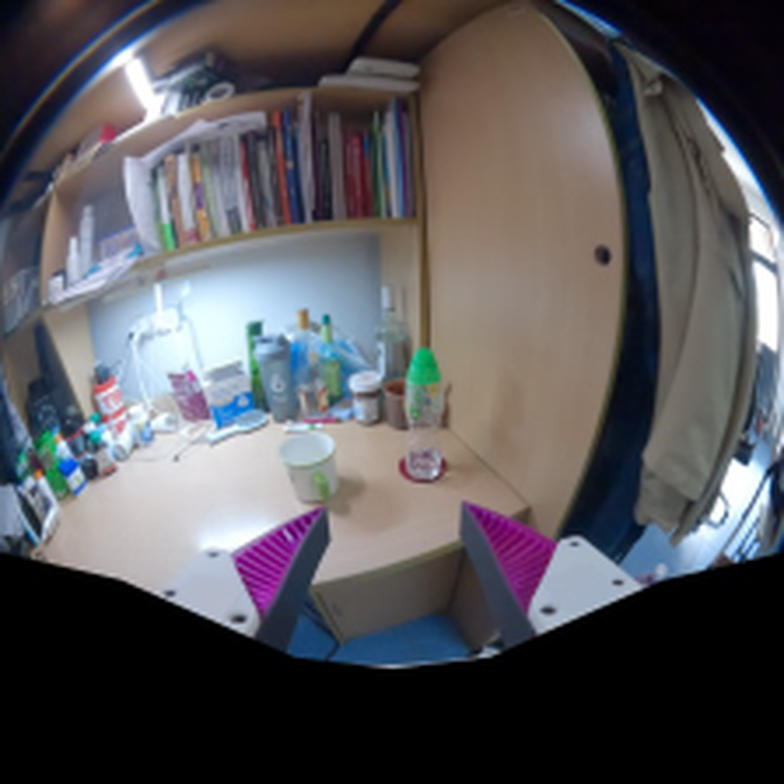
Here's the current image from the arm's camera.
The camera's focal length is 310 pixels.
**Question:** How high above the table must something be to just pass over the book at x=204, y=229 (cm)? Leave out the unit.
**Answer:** 62.1

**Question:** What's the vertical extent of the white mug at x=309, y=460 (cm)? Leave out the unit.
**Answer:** 9.1

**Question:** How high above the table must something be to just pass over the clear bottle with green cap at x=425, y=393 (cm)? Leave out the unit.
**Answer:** 22.5

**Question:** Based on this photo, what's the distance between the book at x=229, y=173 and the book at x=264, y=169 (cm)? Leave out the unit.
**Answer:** 7.8

